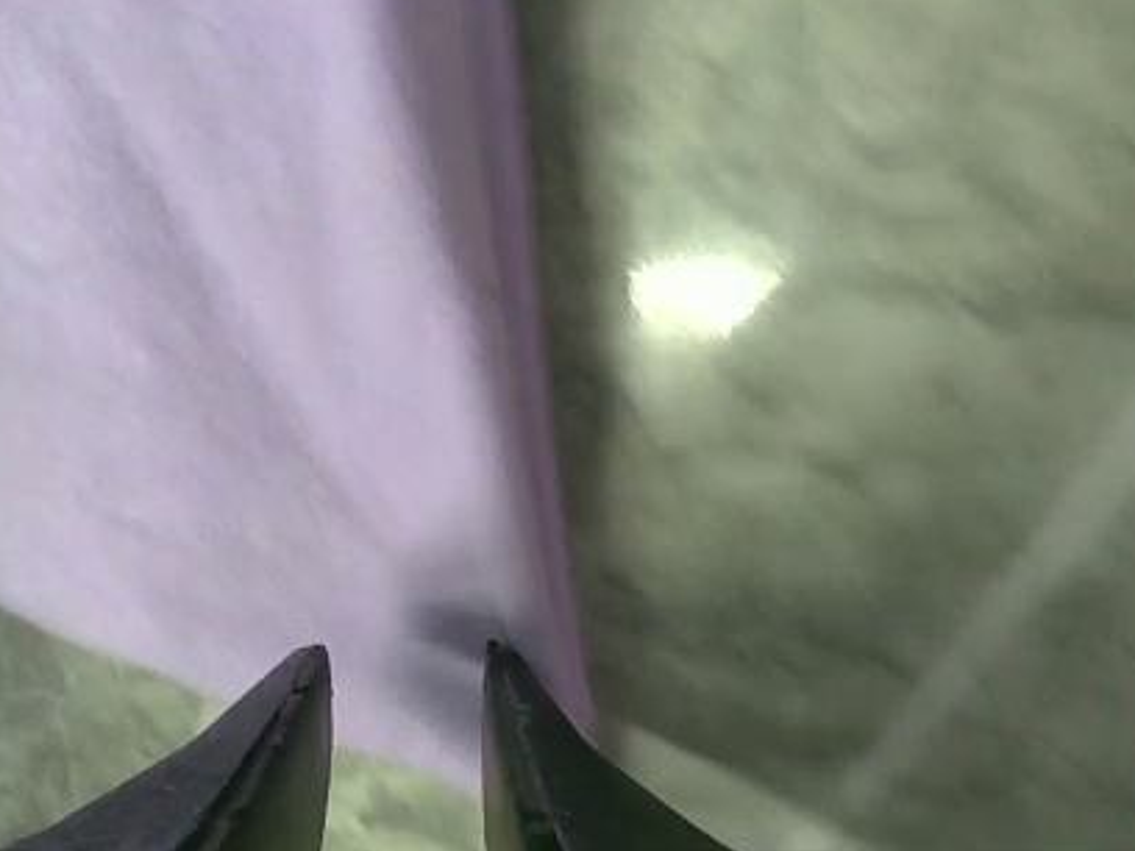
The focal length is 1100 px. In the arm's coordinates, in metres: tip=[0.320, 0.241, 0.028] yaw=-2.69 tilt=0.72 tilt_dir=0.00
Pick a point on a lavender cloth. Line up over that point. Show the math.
Lavender cloth: pixel (82, 209)
Spot straight below the gripper: (434, 650)
Error right in the picture: about -0.058 m
Error up in the picture: about 0.053 m
Picture right, in the arm's axes = (cos(yaw), sin(yaw)) = (cos(-2.69), sin(-2.69)) = (-0.900, -0.436)
Picture up, in the arm's axes = (-sin(yaw), cos(yaw)) = (0.436, -0.900)
Move = error right * picture right + error up * picture up = -0.058 * (-0.900, -0.436) + 0.053 * (0.436, -0.900) = (0.075, -0.022) m
New position = tip + move = (0.320, 0.241) + (0.075, -0.022) = (0.395, 0.219) m
Length of the move = sqrt(0.075^2 + (-0.022)^2) = 0.078 m
Lined up before moving (within 0.02 m)? 0.078 >= 0.02, so no
